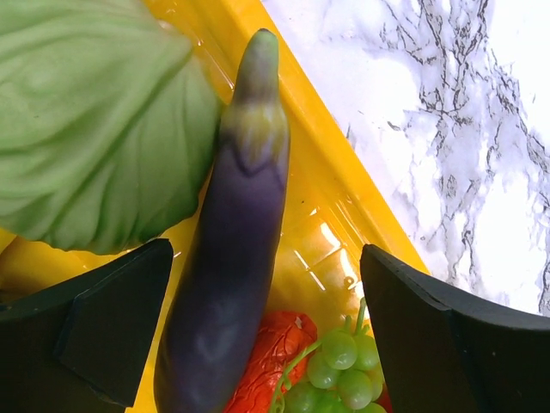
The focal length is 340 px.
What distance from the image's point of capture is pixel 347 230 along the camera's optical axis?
0.200 metres

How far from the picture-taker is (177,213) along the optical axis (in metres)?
0.131

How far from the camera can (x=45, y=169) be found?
0.315ft

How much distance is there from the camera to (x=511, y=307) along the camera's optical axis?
23.4 centimetres

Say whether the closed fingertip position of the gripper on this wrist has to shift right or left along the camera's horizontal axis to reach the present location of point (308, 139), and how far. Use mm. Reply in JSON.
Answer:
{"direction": "right", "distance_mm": 19}

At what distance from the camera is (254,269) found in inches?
5.39

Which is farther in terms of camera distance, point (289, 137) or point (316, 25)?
point (316, 25)

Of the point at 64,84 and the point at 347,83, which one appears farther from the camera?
the point at 347,83

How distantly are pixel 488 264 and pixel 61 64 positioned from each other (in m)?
0.253

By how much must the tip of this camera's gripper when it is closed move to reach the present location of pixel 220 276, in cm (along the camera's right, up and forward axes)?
(-1.7, -0.8, -1.4)

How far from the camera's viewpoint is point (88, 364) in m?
0.085

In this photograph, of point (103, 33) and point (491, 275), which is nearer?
point (103, 33)

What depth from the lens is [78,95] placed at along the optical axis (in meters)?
0.093

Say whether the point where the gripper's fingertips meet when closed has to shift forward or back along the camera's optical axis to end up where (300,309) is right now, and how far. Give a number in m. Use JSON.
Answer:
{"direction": "forward", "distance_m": 0.061}

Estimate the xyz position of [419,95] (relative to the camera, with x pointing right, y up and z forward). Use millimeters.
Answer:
(83, 67, 194)

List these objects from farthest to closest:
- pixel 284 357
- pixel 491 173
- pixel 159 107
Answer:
pixel 491 173, pixel 284 357, pixel 159 107

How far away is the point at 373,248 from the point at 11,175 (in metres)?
0.125

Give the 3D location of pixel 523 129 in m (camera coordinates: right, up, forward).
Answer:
(0.153, 0.050, 0.207)

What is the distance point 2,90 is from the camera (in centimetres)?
8.8

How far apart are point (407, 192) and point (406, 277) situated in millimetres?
116

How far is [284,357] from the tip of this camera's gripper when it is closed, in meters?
0.067

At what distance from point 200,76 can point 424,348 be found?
0.371 feet

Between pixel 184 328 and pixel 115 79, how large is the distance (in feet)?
0.342

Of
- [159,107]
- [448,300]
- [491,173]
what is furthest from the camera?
[491,173]

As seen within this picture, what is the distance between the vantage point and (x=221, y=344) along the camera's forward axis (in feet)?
0.485

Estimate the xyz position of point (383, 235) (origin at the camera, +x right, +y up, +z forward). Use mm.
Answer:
(45, -11, 144)

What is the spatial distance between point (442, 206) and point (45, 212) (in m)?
0.206
